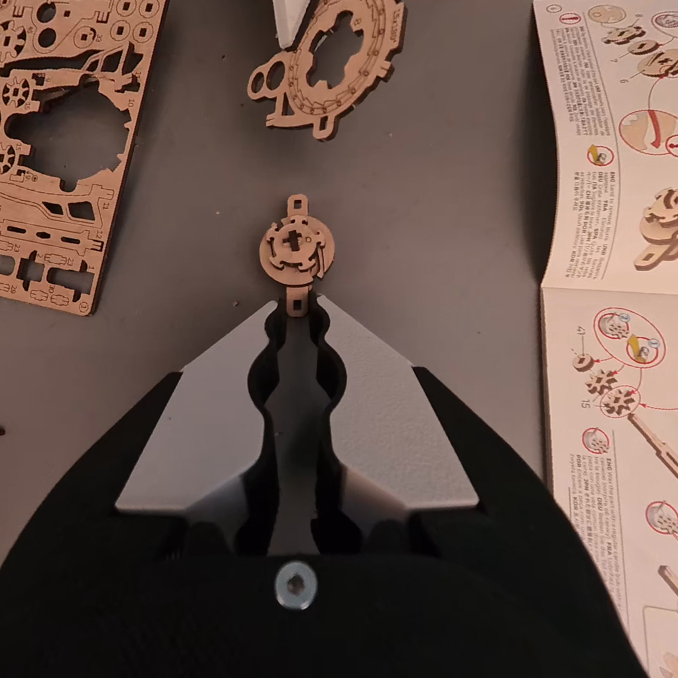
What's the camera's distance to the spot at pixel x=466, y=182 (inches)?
6.5 in
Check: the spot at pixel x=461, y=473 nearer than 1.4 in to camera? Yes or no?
No
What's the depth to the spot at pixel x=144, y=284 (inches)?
6.2 in
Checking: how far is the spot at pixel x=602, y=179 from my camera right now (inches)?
5.7 in
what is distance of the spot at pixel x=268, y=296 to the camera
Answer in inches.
6.1 in
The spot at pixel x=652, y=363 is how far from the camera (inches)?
5.6 in
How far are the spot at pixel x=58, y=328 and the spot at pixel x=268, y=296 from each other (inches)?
3.9 in
